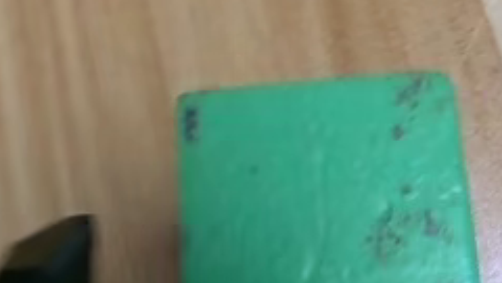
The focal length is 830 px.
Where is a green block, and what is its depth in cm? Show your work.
Pixel: (329, 231)
Opposite edges: (183, 240), (471, 218)
Apparent size = sqrt((471 - 183)**2 + (240 - 218)**2) = 289 px
Actual size ~ 4.0 cm
Distance = focal length * actual size / apparent size = 830 * 4.0 / 289 = 11.5 cm
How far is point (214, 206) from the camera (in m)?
0.12
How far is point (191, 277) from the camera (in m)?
0.12
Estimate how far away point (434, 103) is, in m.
0.12
